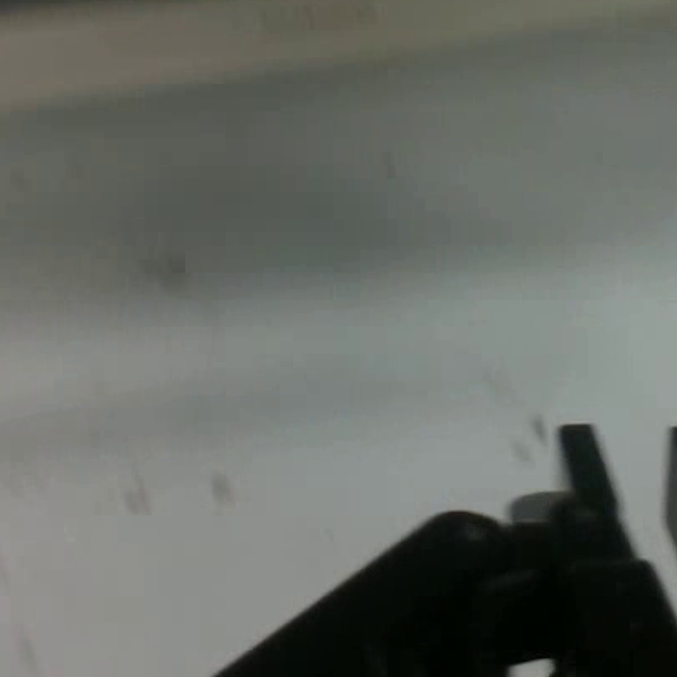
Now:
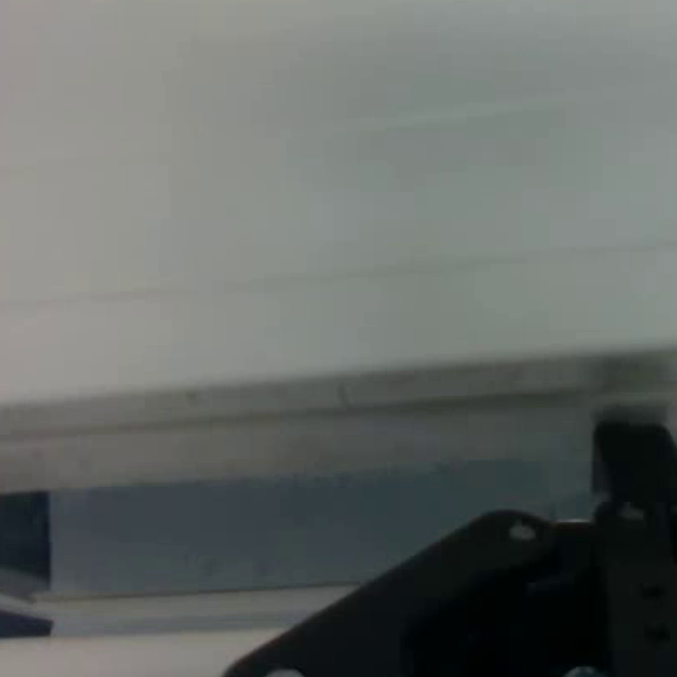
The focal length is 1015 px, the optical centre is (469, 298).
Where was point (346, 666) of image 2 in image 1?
on the gripper
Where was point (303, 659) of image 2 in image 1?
on the gripper
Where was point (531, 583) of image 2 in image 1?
moved
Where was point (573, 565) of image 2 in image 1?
moved
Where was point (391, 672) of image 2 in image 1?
on the gripper
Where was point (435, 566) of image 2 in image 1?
moved
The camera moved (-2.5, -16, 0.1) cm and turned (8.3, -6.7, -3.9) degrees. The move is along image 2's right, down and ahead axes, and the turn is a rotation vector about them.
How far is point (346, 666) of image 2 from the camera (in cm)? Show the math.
Same point in image 1: it moves with the camera, so can't triangulate
Estimated depth: about 10.4 cm
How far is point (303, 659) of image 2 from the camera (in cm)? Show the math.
Same point in image 1: it moves with the camera, so can't triangulate
Estimated depth: about 10.4 cm
